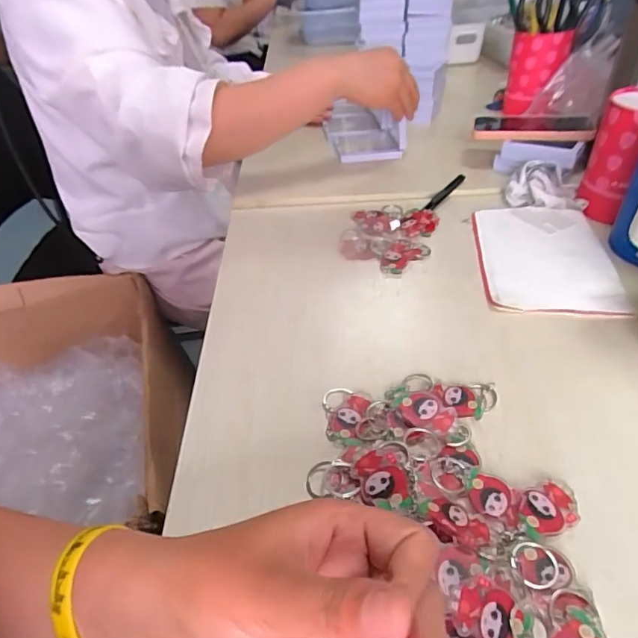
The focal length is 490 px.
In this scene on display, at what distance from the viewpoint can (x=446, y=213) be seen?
58.0 cm

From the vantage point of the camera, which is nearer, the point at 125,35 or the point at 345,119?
the point at 125,35

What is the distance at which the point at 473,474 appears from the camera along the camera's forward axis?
30.5cm

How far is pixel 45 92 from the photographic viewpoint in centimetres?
64.7

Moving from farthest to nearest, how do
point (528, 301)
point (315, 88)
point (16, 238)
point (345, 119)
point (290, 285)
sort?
1. point (16, 238)
2. point (345, 119)
3. point (315, 88)
4. point (290, 285)
5. point (528, 301)

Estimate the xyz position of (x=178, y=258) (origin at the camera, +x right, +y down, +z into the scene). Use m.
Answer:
(-0.230, -0.099, 0.811)

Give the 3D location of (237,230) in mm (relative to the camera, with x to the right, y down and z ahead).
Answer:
(-95, -104, 580)

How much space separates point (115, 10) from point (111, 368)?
0.456 m

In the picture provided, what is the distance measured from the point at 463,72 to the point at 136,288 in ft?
2.802

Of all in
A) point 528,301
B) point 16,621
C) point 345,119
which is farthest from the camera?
point 345,119

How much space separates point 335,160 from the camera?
0.718 meters

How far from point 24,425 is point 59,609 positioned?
591 mm

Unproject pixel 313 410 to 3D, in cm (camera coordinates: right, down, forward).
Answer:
(-0.4, 6.9, 36.6)

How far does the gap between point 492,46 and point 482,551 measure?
1268mm

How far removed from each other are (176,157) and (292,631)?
1.639 feet

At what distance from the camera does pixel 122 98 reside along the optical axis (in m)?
0.574

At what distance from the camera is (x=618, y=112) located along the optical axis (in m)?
0.503

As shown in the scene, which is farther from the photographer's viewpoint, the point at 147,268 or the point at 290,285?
the point at 147,268

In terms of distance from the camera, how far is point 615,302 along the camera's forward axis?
43.5 cm

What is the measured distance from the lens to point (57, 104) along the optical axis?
25.58 inches

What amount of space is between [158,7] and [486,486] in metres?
0.830

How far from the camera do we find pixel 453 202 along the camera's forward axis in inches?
23.56
